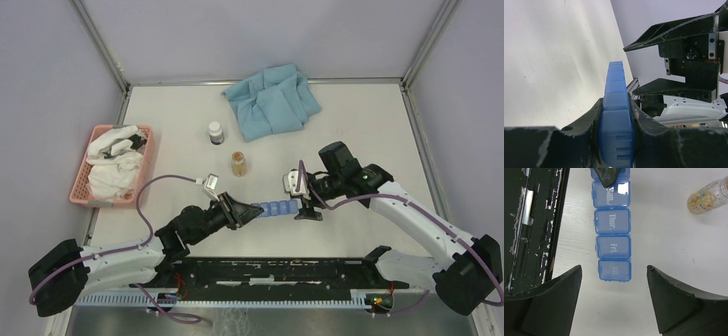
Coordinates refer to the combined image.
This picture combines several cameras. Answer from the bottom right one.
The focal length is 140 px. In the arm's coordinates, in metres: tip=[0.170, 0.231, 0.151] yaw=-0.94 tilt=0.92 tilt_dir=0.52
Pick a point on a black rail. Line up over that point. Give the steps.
Black rail: pixel (539, 220)
Spot straight below the gripper: (613, 267)
Gap right in the picture ≈ -0.134 m
Gap up in the picture ≈ 0.084 m
Picture right, in the arm's axes = (cos(yaw), sin(yaw)) = (cos(-0.94), sin(-0.94)) = (0.590, -0.808)
Picture up, in the arm's axes = (-sin(yaw), cos(yaw)) = (0.808, 0.590)
Move = gap right × picture right + gap up × picture up = -0.134 × (0.590, -0.808) + 0.084 × (0.808, 0.590) = (-0.011, 0.158) m
Target = tip + move = (0.170, 0.231) + (-0.011, 0.158) = (0.159, 0.389) m
Distance to move = √((-0.011)² + 0.158²) = 0.158 m
Lined up already (within 0.02 m)? 0.158 ≥ 0.02, so no
